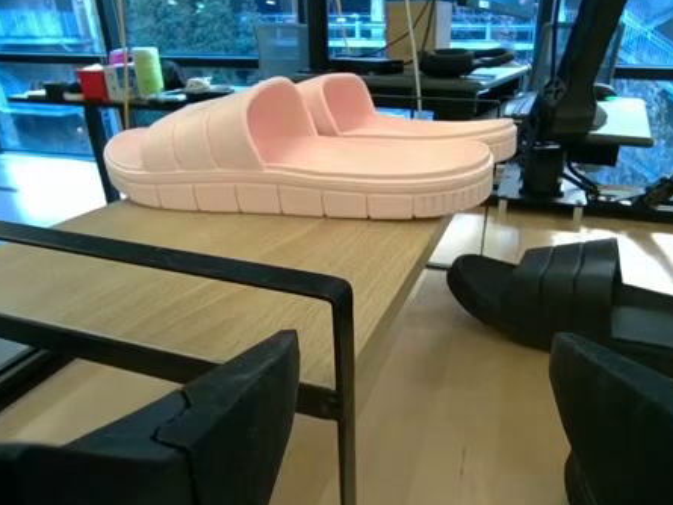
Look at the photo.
In the left-right direction, the pink slide near (233, 156) is displaced from the claw by 94 millimeters to the left.
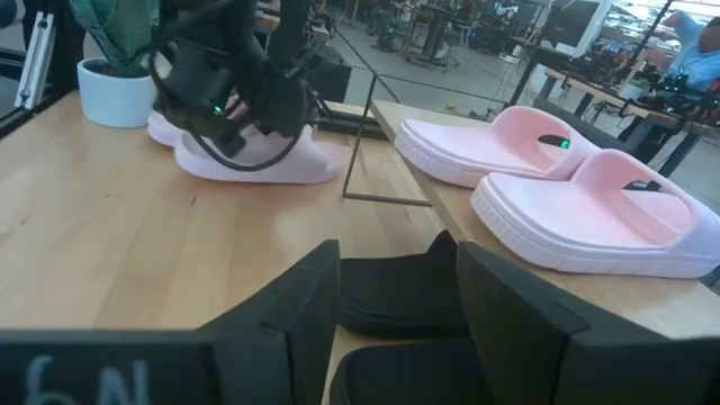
In the left-right direction, the pink slide near (581, 225) is displaced from the claw by 147 millimeters to the right.
